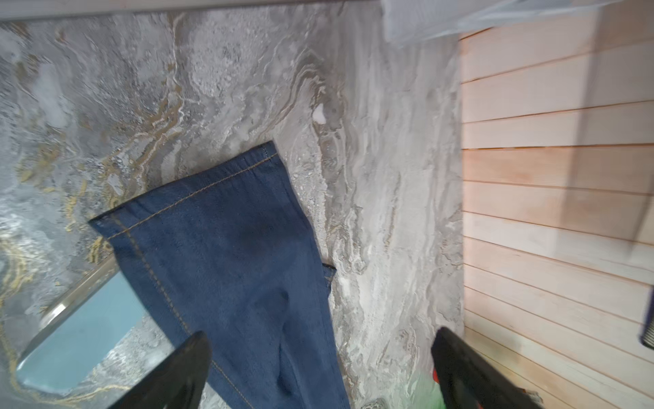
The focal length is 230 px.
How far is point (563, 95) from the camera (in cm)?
33.1
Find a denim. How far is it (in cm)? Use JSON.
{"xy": [255, 288], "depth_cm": 24.2}
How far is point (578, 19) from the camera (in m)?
0.29
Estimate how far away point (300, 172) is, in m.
0.28
